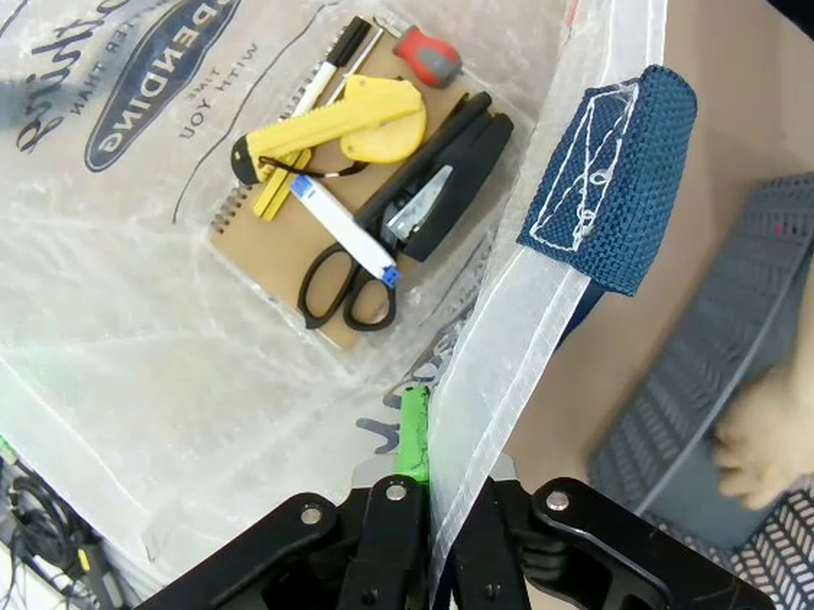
| d(the tan notebook at (281, 234), the black stapler at (440, 184)) | 93 mm |
| the black stapler est. width | 35 mm |
| real length of the black stapler | 78 mm |
